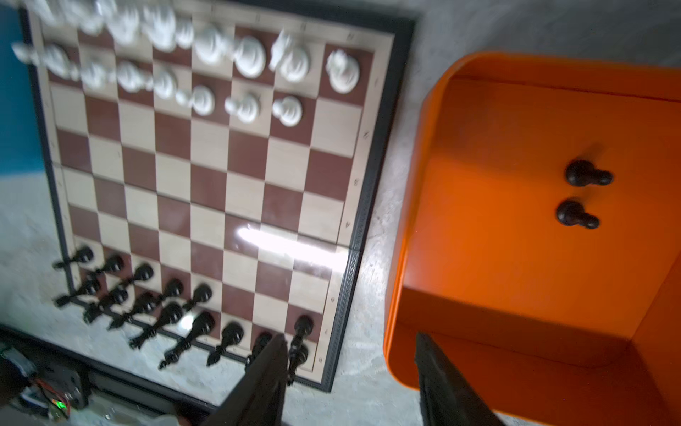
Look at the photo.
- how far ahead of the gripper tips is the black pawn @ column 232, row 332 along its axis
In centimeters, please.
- 9 cm
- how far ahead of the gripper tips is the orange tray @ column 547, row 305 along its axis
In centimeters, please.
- 7 cm
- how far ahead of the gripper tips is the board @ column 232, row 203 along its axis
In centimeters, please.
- 11 cm
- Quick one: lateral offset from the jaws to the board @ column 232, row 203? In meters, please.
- left: 0.09 m
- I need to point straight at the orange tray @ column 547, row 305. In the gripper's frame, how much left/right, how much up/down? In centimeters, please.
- right: 15 cm / down: 6 cm
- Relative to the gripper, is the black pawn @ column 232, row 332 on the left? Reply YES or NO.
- YES
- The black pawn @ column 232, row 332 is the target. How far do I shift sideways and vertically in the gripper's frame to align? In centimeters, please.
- left: 10 cm / down: 10 cm
